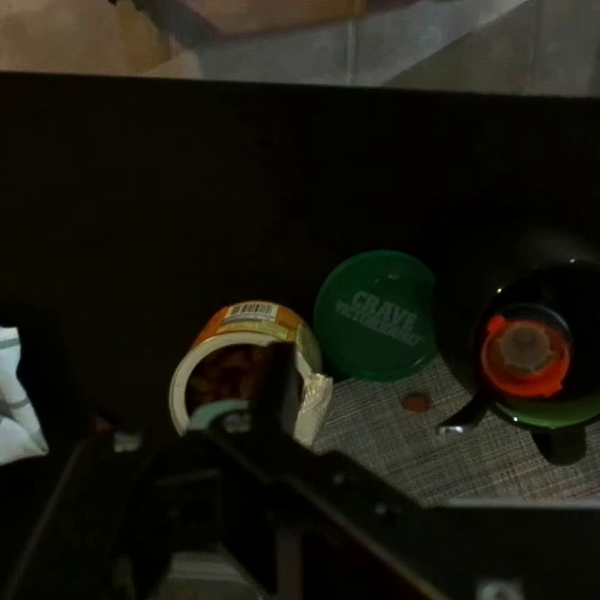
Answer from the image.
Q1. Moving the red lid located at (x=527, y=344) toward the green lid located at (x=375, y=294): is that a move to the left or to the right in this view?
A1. left

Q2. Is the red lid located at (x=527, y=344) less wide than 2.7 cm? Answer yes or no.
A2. no

